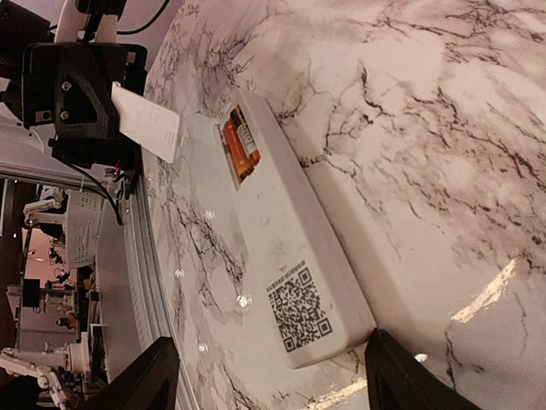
Operator: Do you see a remote anywhere?
Robot: Yep.
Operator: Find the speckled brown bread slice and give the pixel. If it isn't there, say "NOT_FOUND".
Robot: NOT_FOUND
Operator: From where the camera stands, is the surface at (455, 172) or the surface at (302, 108) closer? Reply in plain English.
Robot: Going with the surface at (455, 172).
Operator: If you measured from the camera, would the surface at (185, 100) or the surface at (428, 236) be closer? Reply in plain English.
Robot: Pretty sure it's the surface at (428, 236).
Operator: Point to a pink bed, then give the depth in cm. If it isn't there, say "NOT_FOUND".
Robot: NOT_FOUND
